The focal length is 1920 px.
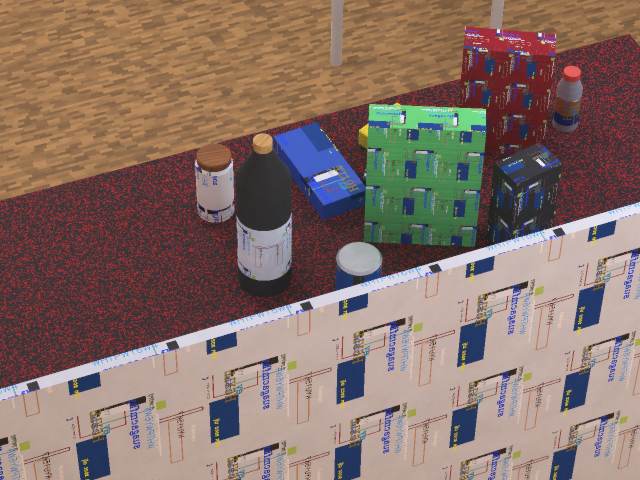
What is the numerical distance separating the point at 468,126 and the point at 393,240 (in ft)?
0.915

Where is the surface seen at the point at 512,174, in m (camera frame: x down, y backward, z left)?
(-0.106, -3.113, -0.312)

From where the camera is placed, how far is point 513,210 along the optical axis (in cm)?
313.9

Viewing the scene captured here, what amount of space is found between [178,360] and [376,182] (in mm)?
628

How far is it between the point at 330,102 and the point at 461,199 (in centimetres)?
149.0

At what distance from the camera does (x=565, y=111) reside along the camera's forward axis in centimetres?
340.7

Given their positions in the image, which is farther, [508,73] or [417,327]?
[508,73]

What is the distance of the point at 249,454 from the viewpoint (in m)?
2.861

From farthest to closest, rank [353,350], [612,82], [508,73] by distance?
1. [612,82]
2. [508,73]
3. [353,350]

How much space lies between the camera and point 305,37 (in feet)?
15.684

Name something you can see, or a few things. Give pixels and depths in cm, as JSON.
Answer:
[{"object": "box", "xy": [424, 174], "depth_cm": 312.4}, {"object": "bottle", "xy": [568, 100], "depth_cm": 338.8}]

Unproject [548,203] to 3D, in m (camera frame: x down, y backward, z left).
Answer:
(-0.061, -3.185, -0.379)

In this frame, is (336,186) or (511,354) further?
(336,186)

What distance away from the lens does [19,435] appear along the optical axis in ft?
8.621

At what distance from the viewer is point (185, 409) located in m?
2.729

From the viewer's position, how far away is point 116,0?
4874 mm

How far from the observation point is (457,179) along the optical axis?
10.264 feet

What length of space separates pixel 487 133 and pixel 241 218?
21.68 inches
